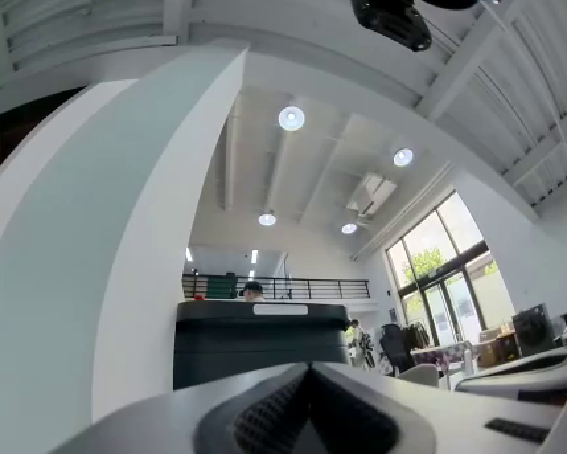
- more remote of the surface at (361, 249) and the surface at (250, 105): surface at (361, 249)
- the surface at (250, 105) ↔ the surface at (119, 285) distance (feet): 16.1
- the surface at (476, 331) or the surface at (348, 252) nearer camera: surface at (476, 331)
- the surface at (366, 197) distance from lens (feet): 17.6
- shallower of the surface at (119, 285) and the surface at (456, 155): surface at (119, 285)
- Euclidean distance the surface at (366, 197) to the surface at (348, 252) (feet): 7.5
